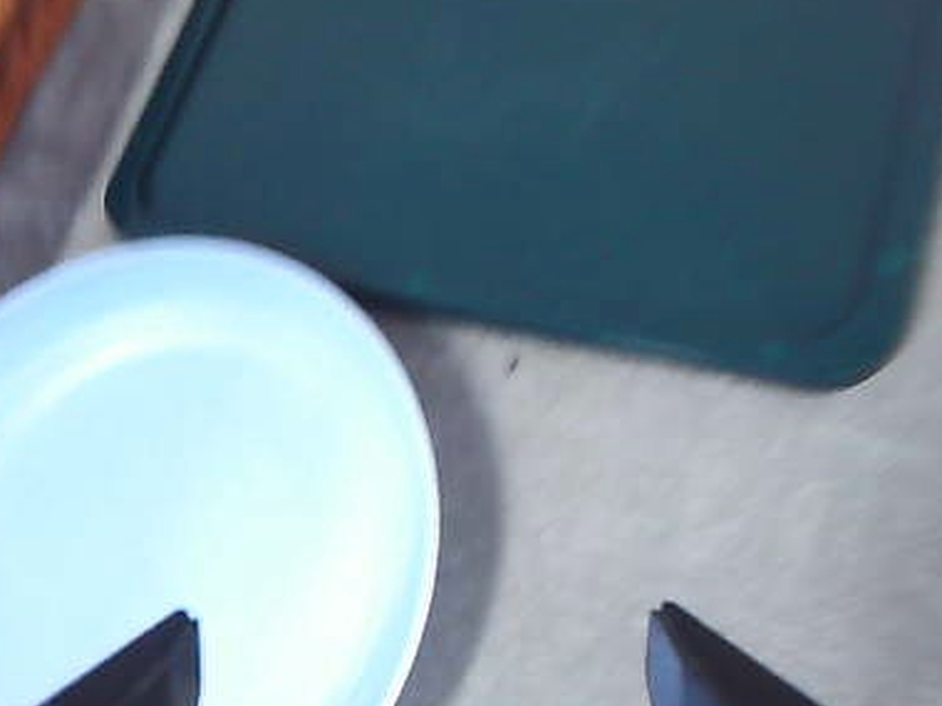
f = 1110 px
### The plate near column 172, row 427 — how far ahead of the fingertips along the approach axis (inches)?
9.0 inches.

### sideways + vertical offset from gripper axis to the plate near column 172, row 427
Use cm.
Left 8.1 centimeters / down 7.5 centimeters.

